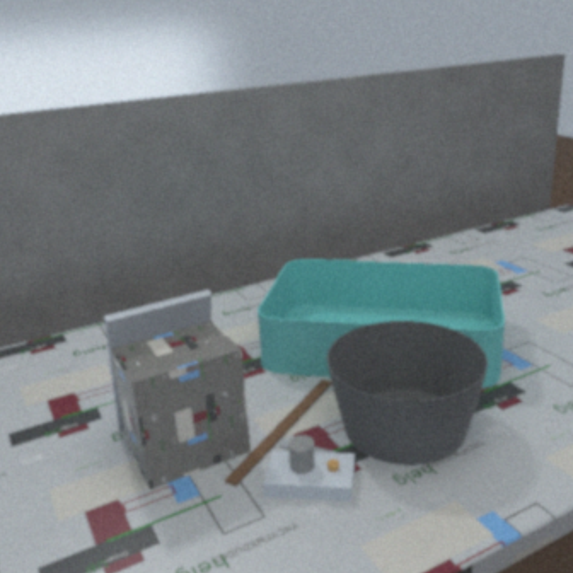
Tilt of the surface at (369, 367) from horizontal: 79 deg
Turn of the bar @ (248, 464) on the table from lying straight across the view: 59 deg
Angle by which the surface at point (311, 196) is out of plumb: 0 deg
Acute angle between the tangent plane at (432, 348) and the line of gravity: 11 deg
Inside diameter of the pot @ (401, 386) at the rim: 16.2 cm
